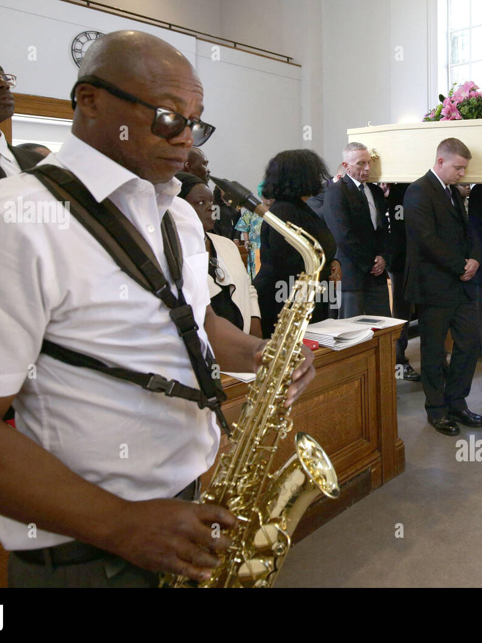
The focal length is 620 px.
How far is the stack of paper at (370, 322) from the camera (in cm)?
329.1
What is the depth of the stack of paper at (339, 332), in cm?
288.3
